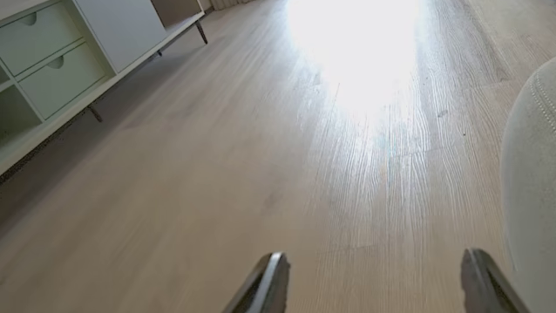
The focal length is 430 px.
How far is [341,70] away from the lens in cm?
158.6

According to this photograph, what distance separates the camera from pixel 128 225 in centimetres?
115.8

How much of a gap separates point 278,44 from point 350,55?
0.596 m

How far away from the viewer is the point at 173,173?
1332 millimetres

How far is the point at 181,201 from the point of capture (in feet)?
3.816

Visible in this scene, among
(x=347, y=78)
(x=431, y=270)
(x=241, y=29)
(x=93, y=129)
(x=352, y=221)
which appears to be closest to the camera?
(x=431, y=270)

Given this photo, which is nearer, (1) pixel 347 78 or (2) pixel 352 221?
(2) pixel 352 221

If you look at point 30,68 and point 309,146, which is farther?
point 30,68

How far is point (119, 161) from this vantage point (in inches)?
61.30

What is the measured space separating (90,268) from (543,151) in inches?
39.02

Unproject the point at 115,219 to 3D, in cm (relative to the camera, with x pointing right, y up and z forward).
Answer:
(-41.4, -16.8, 121.7)

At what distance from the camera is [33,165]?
6.081 ft

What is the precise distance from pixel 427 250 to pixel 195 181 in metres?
0.714

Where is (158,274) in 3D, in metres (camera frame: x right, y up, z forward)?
(-0.241, -0.245, 0.936)

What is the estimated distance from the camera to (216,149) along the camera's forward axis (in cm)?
136.7

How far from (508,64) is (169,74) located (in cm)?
167.8

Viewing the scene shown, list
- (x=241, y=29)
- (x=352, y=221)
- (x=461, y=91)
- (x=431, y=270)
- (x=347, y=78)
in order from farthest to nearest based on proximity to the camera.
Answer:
1. (x=241, y=29)
2. (x=347, y=78)
3. (x=461, y=91)
4. (x=352, y=221)
5. (x=431, y=270)

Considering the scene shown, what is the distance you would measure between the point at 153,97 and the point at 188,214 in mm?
1118

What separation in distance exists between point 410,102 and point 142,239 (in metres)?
0.778

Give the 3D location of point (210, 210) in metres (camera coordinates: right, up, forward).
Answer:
(-0.157, -0.132, 1.078)

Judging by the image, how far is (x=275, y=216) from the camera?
950mm

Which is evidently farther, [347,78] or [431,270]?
[347,78]

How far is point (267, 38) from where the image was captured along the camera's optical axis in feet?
7.701
